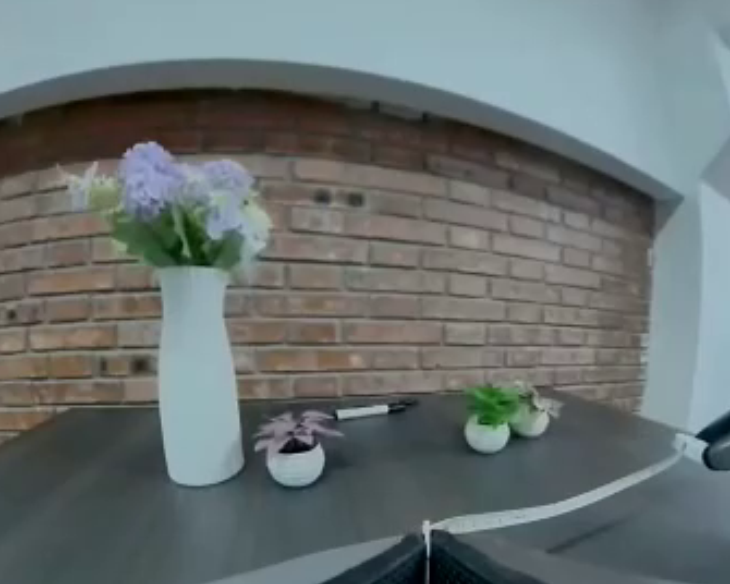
the tape at column 567, row 506 depth estimate: 237 mm
viewer distance to the spot at column 628, row 415: 510 mm
the spot at column 380, row 356 depth estimate: 718 mm
distance from camera to the spot at column 469, row 375: 757 mm
the spot at column 417, row 199 z distance from camera: 765 mm
